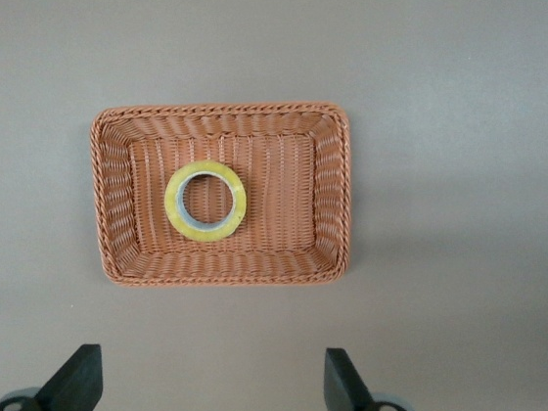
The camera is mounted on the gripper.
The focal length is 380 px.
In this picture, how far from the camera is the basket?
Answer:
approx. 536 millimeters
How far should the jaws open to grab the tape?
Answer:
approx. 113 millimeters
Camera-to-tape range?
Answer:
approx. 571 millimeters
